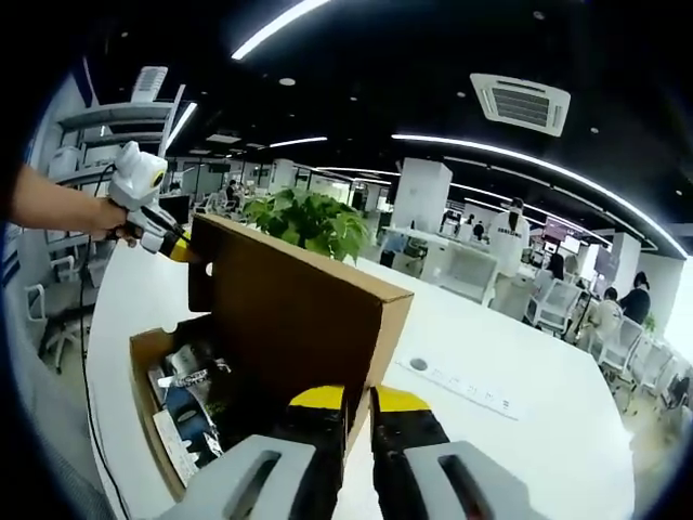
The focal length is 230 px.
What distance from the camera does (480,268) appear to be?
1603 millimetres

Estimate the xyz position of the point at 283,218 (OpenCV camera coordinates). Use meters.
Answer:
(-0.207, -0.172, 0.601)

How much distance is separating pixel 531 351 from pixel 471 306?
0.332m

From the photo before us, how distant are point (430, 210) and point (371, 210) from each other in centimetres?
163.6

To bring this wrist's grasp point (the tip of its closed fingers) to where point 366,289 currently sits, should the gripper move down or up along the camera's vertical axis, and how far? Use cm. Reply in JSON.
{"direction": "up", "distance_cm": 5.1}

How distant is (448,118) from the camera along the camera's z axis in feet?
8.264

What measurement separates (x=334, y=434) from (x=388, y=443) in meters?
0.018

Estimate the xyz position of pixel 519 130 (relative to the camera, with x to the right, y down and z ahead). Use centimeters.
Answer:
(218.0, -201.3, 200.3)

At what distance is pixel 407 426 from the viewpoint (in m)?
0.069

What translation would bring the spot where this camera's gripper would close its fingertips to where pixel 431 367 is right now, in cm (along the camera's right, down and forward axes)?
(14.6, 13.1, 31.6)

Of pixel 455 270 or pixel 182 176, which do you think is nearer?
pixel 455 270

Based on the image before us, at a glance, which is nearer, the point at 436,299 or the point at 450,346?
the point at 450,346

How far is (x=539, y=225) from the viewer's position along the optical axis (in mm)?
4553

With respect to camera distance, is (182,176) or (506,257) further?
(182,176)

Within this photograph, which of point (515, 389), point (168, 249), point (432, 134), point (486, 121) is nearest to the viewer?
point (168, 249)

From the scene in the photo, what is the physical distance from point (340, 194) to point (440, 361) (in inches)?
235.65

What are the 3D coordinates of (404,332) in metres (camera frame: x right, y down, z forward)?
(0.121, 0.134, 0.567)

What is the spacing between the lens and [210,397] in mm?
195

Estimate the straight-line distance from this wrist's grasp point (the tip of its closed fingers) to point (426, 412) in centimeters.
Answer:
5.3

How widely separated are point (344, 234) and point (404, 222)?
479.7 cm

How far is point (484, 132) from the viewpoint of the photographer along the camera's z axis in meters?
2.522

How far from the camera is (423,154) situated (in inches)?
189.71

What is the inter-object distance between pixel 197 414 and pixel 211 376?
63 millimetres

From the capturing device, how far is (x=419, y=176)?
16.141 ft

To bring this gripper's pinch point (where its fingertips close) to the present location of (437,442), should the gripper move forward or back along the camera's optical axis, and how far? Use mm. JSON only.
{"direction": "back", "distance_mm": 70}

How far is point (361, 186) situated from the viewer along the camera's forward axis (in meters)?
5.791

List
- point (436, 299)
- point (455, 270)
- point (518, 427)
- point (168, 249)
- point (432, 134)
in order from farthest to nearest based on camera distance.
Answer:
point (432, 134)
point (455, 270)
point (436, 299)
point (518, 427)
point (168, 249)
